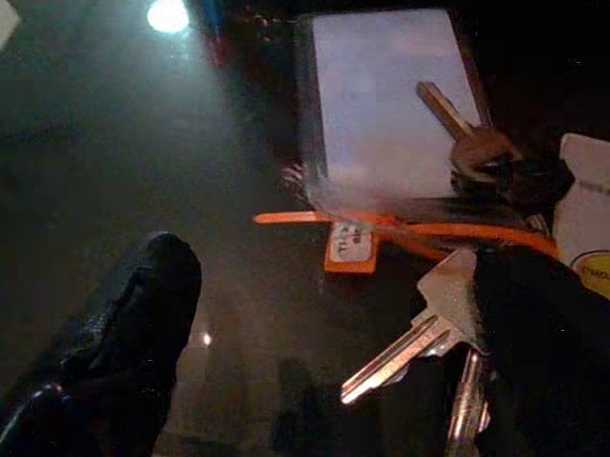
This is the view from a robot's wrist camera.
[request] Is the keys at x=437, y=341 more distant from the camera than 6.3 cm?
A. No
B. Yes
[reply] B.
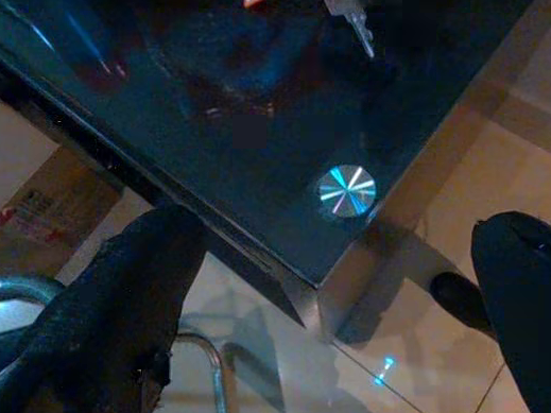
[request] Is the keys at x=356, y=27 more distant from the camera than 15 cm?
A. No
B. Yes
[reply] B.
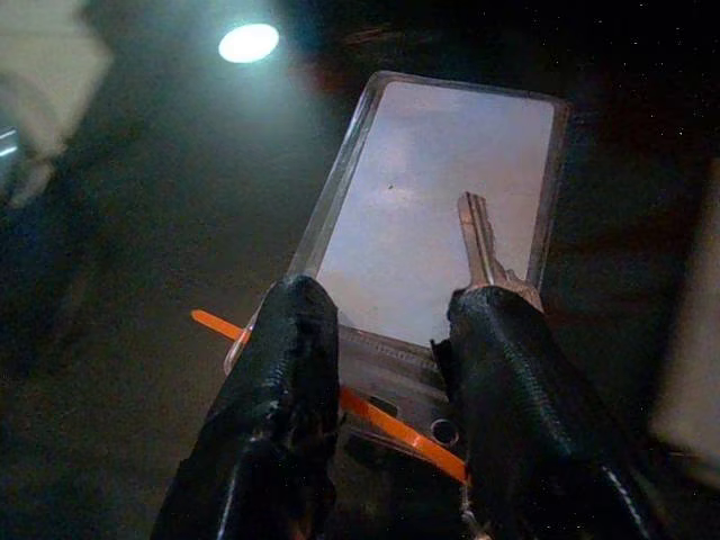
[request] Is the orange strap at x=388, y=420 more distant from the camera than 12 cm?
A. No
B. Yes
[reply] A.
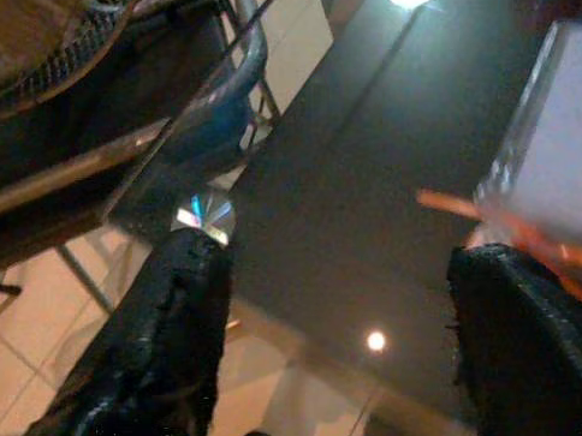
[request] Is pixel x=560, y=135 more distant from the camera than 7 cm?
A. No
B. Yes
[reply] B.
